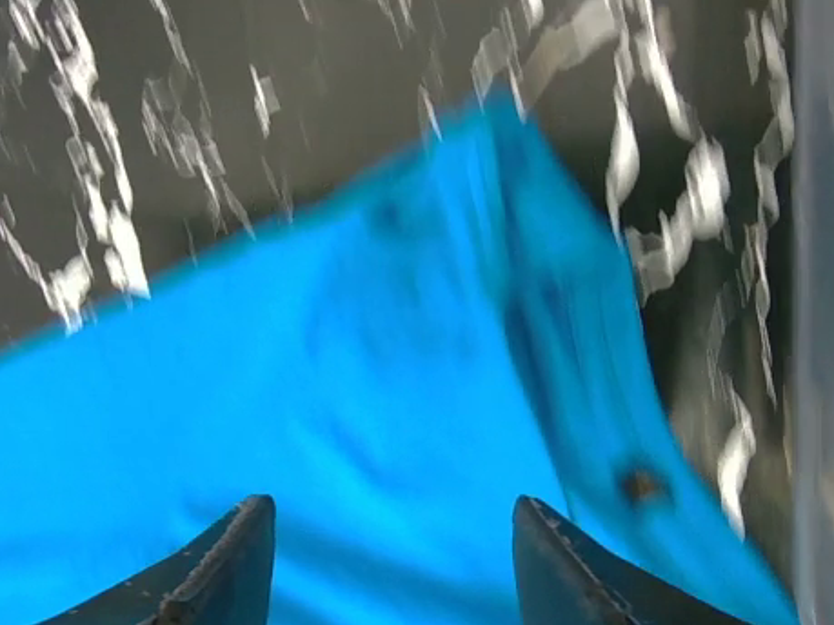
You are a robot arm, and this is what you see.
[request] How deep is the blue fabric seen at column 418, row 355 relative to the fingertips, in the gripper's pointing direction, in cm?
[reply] 10.3
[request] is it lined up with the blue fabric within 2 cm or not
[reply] no
